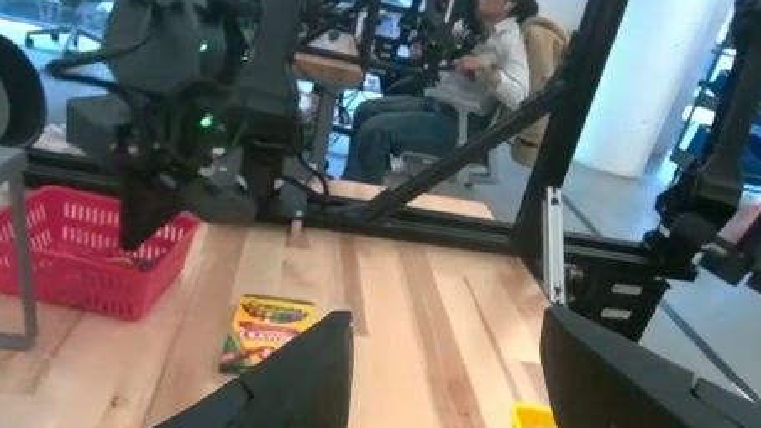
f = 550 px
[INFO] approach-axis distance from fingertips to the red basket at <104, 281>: 30 centimeters
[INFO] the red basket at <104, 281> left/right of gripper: Left
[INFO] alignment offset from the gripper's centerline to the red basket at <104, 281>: Left 25 centimeters, down 13 centimeters
